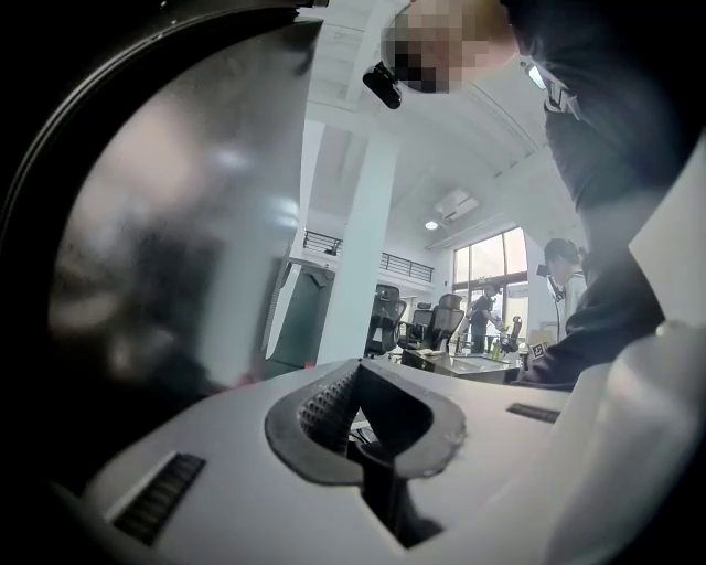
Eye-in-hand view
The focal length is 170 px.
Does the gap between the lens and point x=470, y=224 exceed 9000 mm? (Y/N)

N

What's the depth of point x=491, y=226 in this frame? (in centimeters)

The depth is 471.2 cm.

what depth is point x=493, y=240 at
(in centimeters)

It's about 480.8 cm away.

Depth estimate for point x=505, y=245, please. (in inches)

171.9 in.

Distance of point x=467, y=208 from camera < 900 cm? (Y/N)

Y

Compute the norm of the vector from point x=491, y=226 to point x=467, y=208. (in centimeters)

Just about 109.8 cm.

